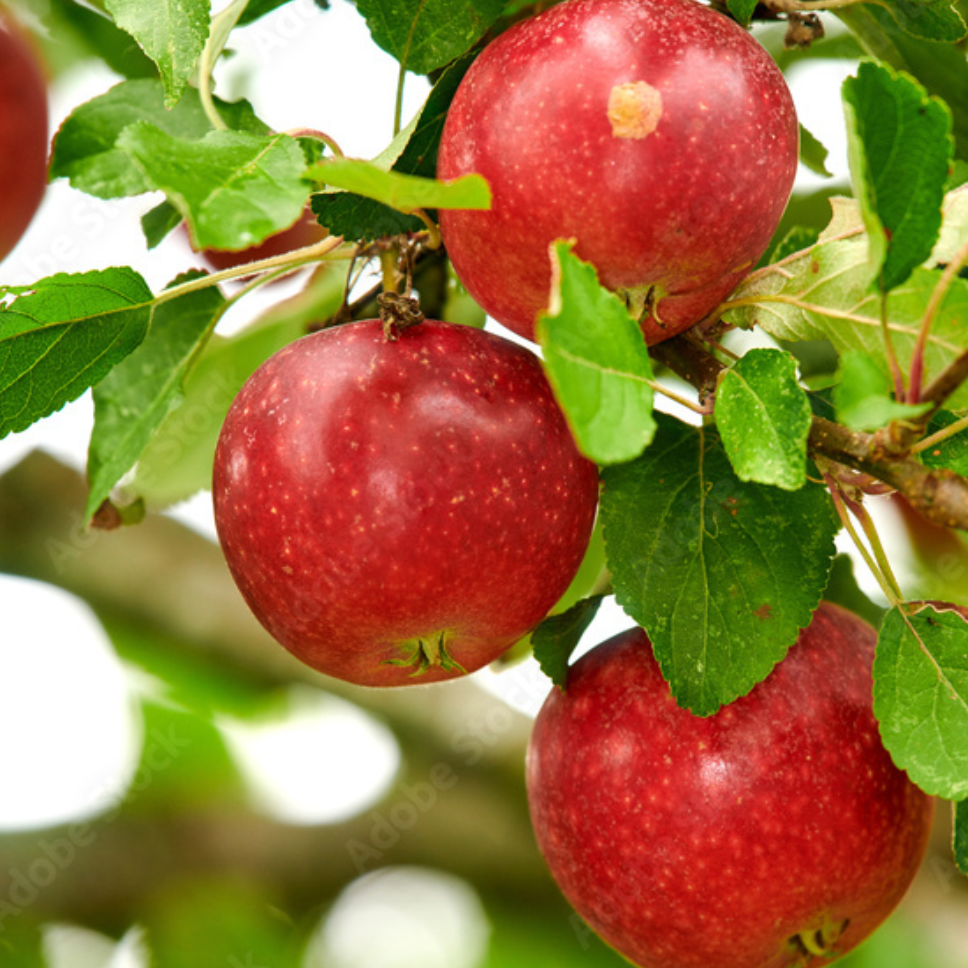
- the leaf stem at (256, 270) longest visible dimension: 4 centimeters
